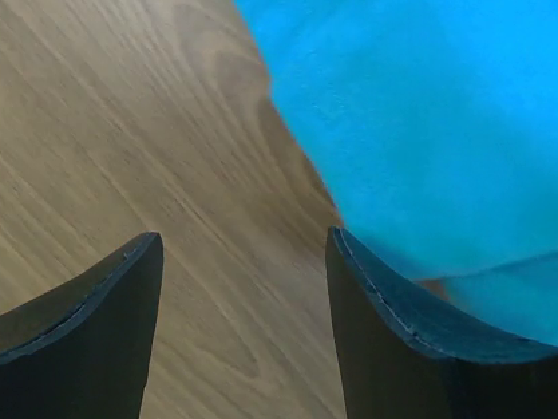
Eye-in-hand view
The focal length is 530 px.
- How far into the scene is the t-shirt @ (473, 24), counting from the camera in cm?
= 13.8
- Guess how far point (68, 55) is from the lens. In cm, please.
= 18.3
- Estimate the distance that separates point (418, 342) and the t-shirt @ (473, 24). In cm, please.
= 9.9
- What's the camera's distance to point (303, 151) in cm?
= 17.6
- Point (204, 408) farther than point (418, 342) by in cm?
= 14.7
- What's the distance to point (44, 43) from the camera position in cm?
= 18.3
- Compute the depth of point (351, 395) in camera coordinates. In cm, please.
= 11.6
